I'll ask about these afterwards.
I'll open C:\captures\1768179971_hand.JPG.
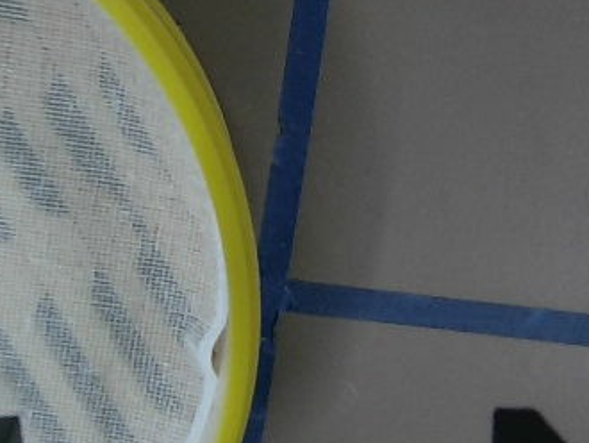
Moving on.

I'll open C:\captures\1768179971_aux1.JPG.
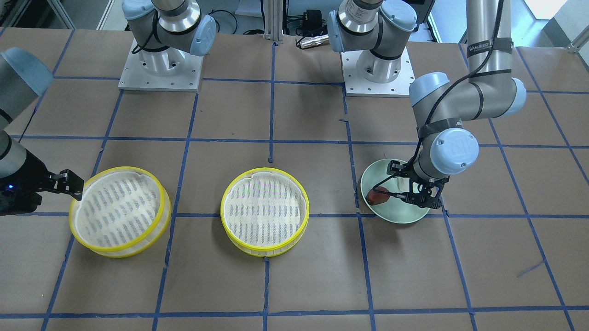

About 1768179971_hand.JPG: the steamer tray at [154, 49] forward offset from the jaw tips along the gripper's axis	1.3 inches
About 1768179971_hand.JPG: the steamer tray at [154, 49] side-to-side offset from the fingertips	0.8 inches left
